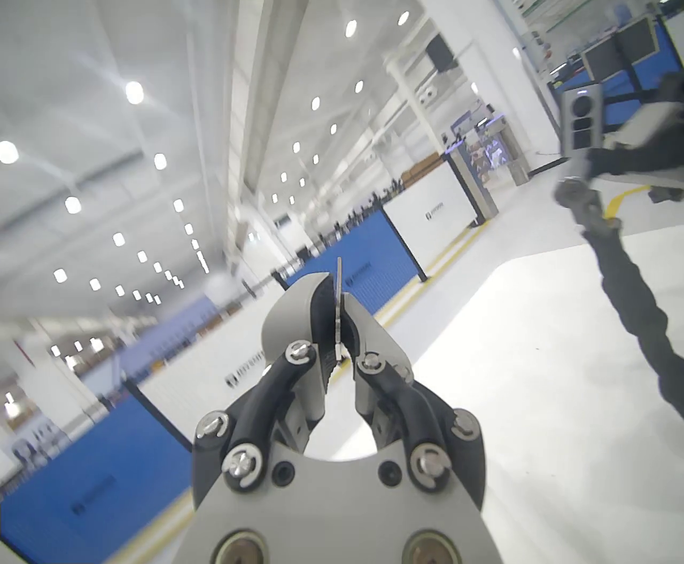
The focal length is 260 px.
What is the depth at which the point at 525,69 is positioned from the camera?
119.18 inches

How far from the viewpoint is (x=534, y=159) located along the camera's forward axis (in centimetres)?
366.5

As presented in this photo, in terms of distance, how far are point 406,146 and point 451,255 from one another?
11.203ft

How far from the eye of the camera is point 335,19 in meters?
3.950

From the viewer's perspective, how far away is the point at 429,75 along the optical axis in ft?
13.844

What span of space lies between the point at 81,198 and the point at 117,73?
1.898 m

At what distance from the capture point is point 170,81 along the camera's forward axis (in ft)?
11.676

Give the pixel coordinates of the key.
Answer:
(339,289)

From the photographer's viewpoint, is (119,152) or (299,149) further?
(299,149)

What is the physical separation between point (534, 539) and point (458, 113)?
5.655 metres

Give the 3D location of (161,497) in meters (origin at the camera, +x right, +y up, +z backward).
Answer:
(-1.504, -1.730, -2.022)

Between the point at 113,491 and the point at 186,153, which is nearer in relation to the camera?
the point at 113,491

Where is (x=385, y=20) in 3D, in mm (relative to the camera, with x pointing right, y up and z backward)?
(832, 4829, -4168)

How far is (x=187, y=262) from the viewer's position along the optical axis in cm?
605.0

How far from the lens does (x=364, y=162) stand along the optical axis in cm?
612.1

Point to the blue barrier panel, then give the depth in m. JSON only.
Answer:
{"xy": [93, 494], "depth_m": 1.847}

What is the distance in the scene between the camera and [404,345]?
2217mm

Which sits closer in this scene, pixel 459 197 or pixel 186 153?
pixel 459 197

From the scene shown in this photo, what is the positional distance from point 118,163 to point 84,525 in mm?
4617
